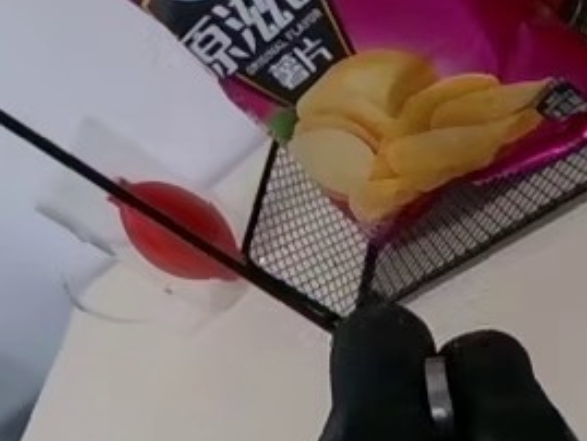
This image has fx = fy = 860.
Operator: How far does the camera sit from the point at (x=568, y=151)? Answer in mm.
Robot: 320
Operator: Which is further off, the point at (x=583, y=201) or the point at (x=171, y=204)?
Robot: point at (x=171, y=204)
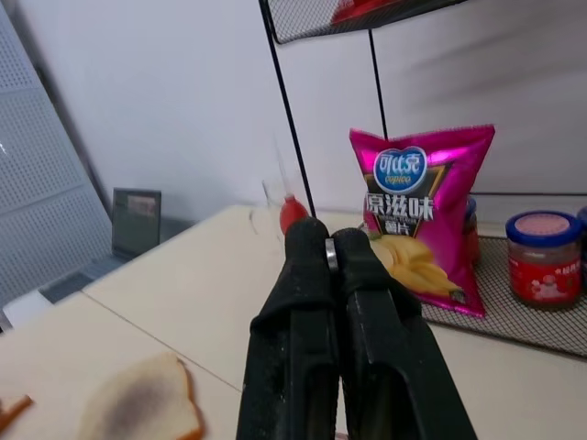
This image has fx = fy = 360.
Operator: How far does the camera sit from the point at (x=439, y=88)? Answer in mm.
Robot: 485
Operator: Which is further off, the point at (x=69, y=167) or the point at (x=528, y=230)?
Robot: point at (x=69, y=167)
